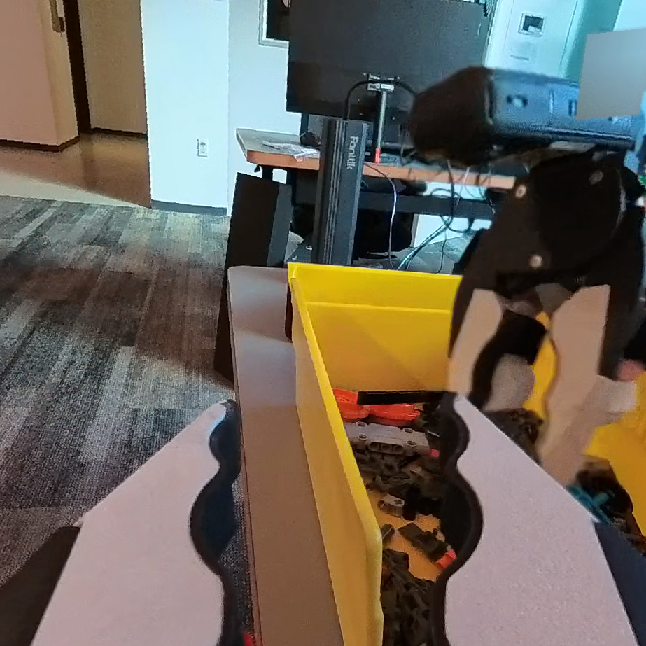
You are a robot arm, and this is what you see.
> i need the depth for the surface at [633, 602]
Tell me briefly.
It's 6.9 centimeters away.
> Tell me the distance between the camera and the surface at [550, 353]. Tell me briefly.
That's 43.0 centimeters.
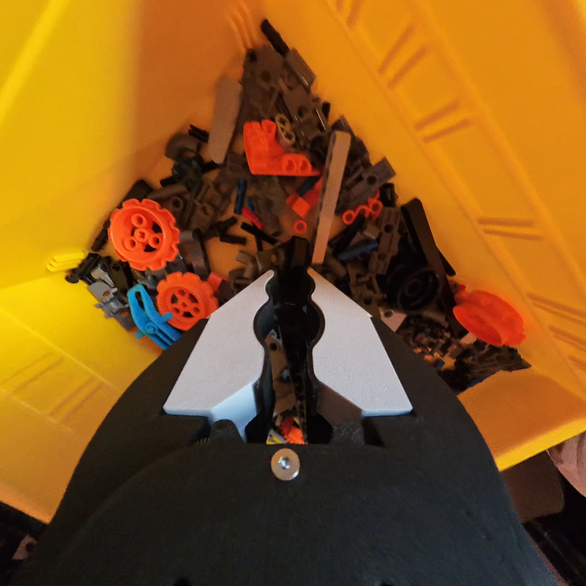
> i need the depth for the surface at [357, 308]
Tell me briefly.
It's 9.9 centimeters away.
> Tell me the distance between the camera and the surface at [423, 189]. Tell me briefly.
That's 11.5 centimeters.
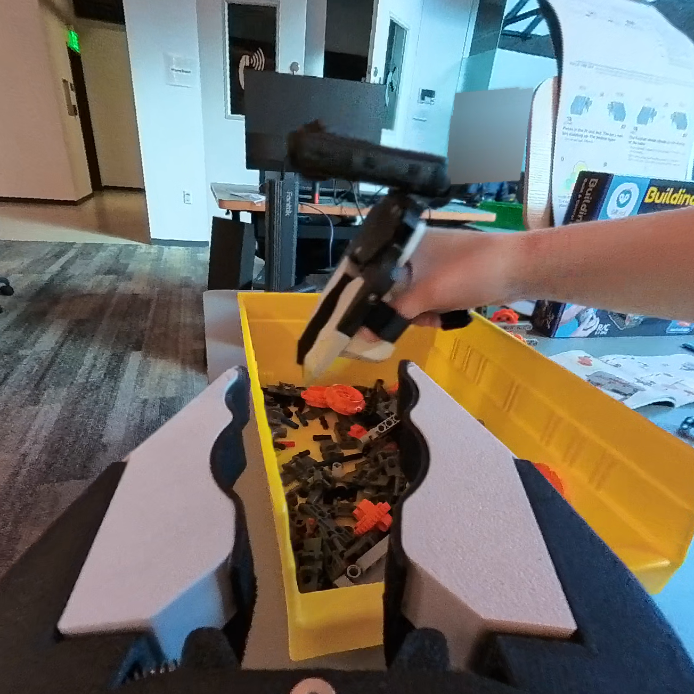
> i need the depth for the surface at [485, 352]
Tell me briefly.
It's 38.0 centimeters away.
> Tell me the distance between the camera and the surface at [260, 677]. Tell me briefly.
That's 4.7 centimeters.
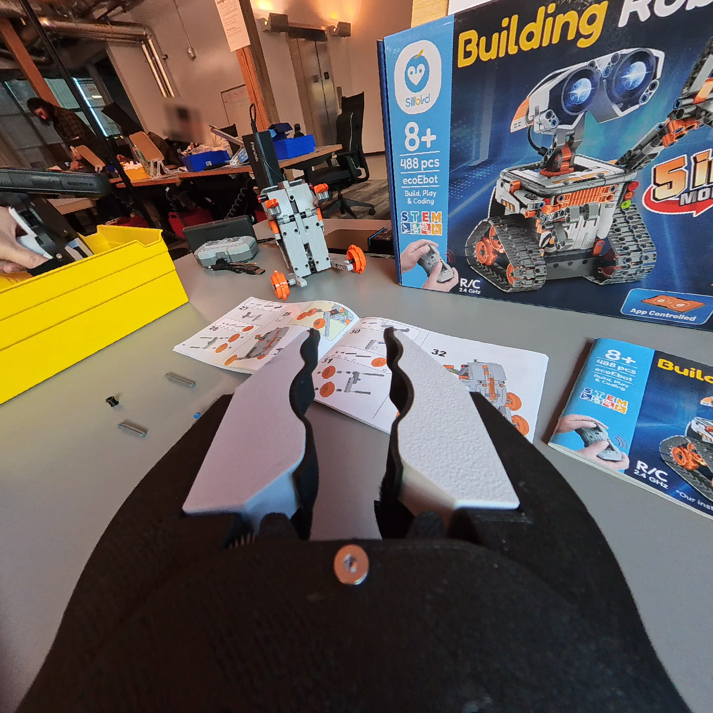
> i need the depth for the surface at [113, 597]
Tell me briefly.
It's 5.0 centimeters away.
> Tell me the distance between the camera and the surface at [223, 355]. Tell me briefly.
That's 31.9 centimeters.
